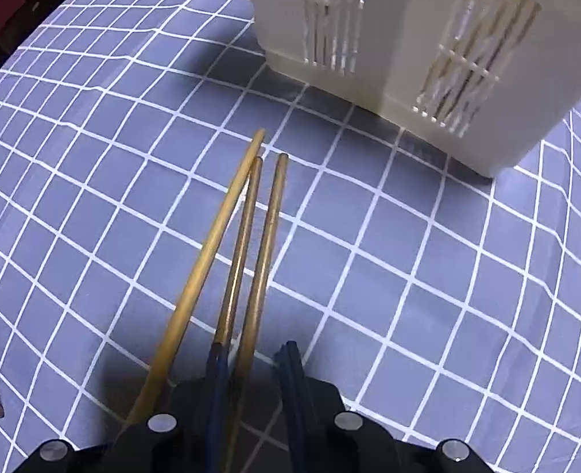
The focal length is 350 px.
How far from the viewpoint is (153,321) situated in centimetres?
13.5

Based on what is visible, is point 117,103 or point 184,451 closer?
point 184,451

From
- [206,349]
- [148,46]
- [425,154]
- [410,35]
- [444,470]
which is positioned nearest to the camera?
[444,470]

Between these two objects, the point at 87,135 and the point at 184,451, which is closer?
the point at 184,451

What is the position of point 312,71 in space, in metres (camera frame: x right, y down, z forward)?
(0.012, -0.080, 0.158)

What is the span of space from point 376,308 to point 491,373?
0.199 feet

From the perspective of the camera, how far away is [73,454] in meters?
0.058

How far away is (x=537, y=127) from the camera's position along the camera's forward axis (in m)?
0.106

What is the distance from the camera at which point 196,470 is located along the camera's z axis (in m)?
0.061

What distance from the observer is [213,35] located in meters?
0.186

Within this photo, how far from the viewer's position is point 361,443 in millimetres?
69

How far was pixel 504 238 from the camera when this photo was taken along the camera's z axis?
0.143 meters

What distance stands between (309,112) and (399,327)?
0.347 feet

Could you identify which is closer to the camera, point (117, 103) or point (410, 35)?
point (410, 35)

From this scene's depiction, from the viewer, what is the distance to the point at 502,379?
125mm

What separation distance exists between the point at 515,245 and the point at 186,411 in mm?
152

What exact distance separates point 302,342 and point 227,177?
7.8 cm

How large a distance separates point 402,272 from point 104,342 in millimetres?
130

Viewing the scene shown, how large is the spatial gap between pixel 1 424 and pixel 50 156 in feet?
0.499

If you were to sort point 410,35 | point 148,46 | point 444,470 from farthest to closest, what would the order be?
point 148,46, point 410,35, point 444,470

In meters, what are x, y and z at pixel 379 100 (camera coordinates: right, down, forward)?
(0.042, -0.063, 0.152)

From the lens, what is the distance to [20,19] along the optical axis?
0.787 meters

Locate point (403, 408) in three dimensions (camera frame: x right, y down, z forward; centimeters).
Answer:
(4.7, 6.6, 12.3)
